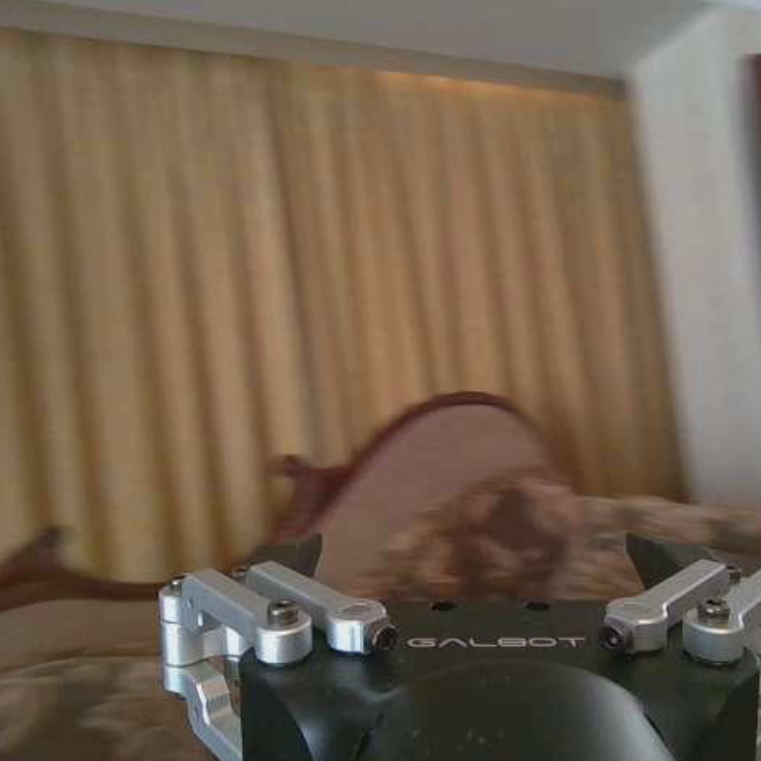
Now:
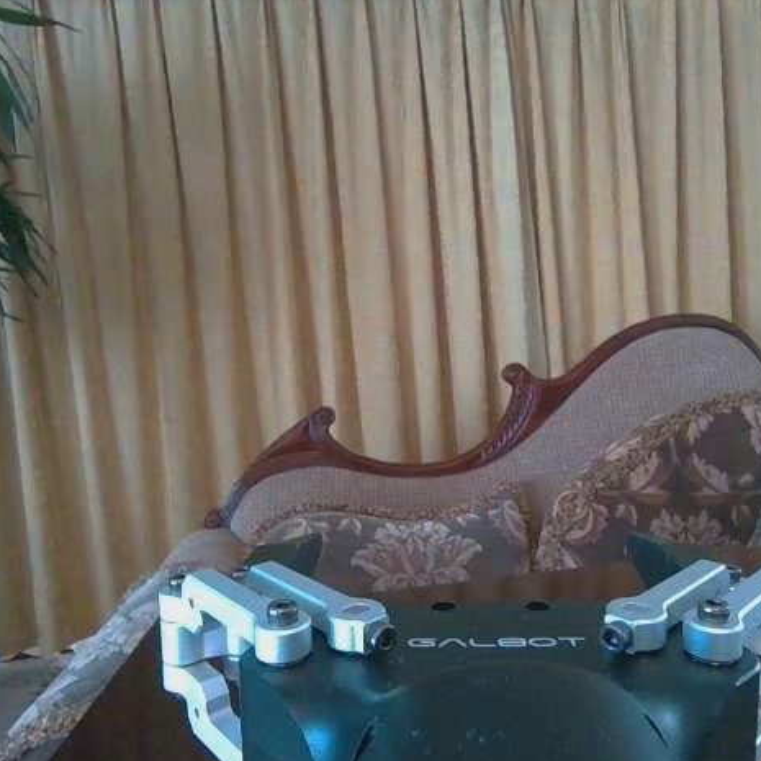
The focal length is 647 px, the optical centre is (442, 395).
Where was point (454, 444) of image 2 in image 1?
[226, 550]
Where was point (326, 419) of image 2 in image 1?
[63, 539]
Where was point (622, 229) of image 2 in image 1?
[396, 312]
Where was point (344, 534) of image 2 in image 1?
[78, 686]
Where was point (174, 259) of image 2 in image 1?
out of view
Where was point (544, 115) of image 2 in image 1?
[310, 198]
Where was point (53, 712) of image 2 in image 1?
out of view
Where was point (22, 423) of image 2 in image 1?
out of view
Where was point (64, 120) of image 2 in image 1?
out of view
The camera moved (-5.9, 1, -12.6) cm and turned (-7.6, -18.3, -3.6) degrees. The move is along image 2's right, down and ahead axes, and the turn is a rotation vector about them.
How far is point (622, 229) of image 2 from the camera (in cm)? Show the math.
Same point in image 1: (396, 312)
Lens distortion: small
Corrected for the turn = (396, 312) rotated by (7.6, 18.3, 3.6) degrees = (616, 222)
Disparity in y = 222 − 229 = -7 px, too small to triangulate
Depth by eye ≈ 242.2 cm
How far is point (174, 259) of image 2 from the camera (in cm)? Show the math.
Same point in image 1: out of view, so can't triangulate
Depth by eye ≈ 221.4 cm
